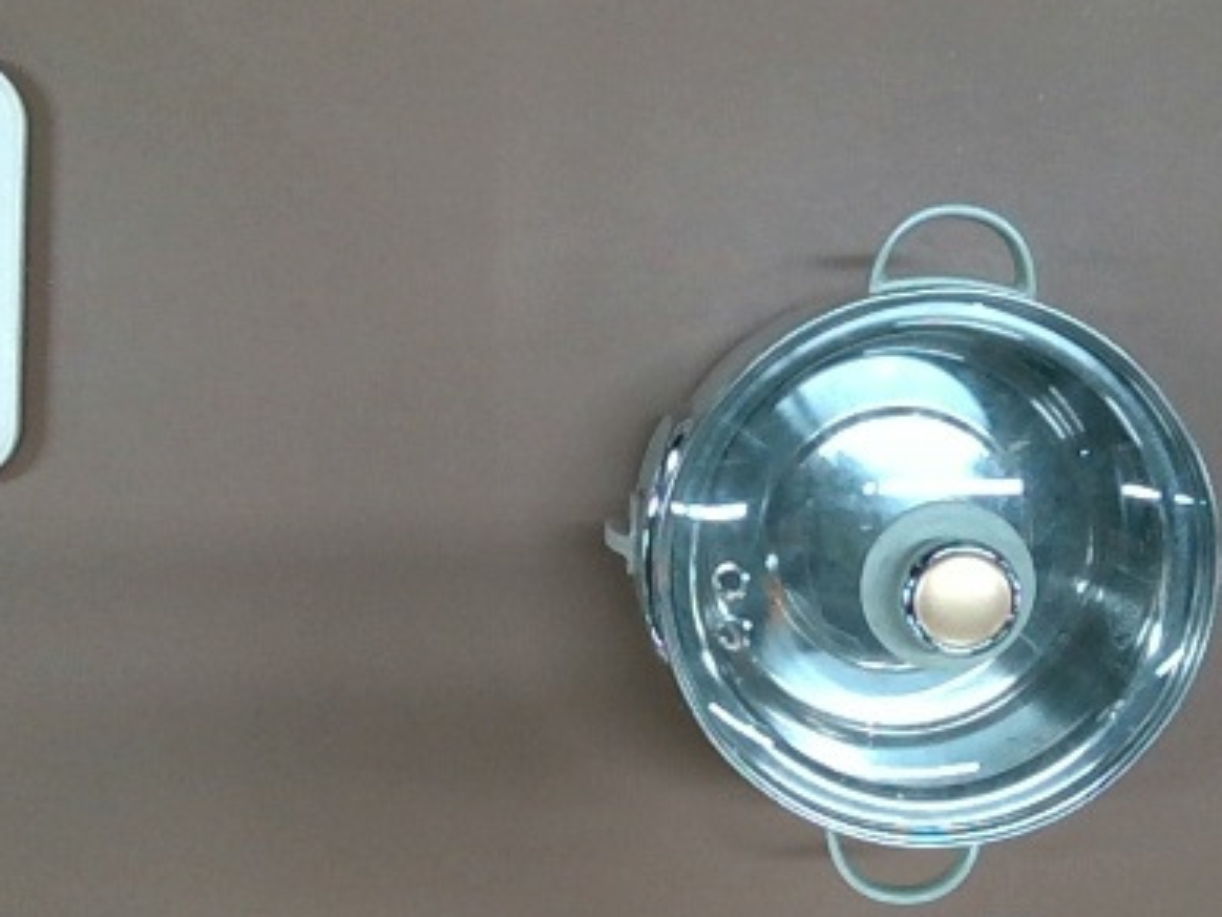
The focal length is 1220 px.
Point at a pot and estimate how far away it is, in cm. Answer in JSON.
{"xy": [921, 537], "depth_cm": 48.0}
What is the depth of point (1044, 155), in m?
0.628
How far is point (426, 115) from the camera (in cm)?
62.4
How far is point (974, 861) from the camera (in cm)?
61.5
